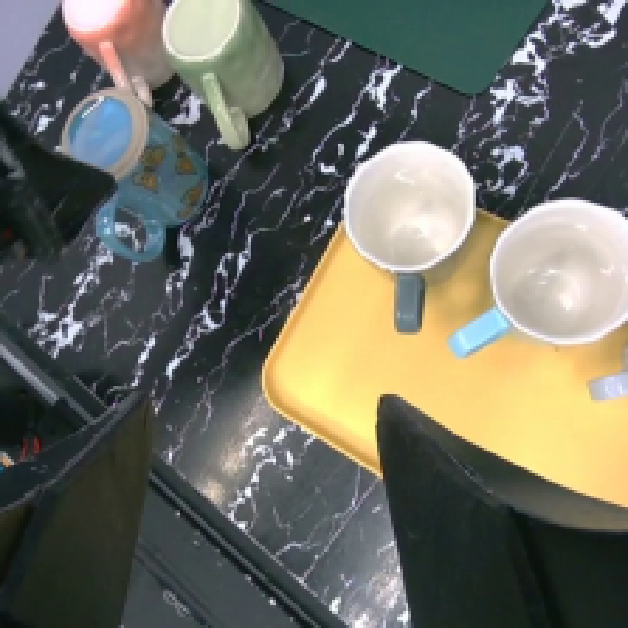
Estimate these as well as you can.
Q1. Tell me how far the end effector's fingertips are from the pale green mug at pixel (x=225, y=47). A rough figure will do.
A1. 38 cm

